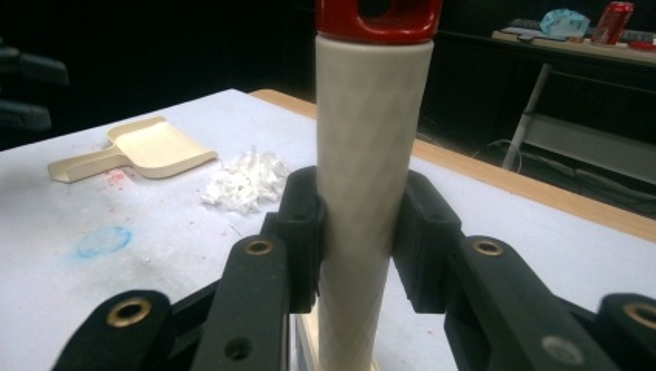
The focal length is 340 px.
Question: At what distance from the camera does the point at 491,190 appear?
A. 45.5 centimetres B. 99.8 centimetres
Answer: A

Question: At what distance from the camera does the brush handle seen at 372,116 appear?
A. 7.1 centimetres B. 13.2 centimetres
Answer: A

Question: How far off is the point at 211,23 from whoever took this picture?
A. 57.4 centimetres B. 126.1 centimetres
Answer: B

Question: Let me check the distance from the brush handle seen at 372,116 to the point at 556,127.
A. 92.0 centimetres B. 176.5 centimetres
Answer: B

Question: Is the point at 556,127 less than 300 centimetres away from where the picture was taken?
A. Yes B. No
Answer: A

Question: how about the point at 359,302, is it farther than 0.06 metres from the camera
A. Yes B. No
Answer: A

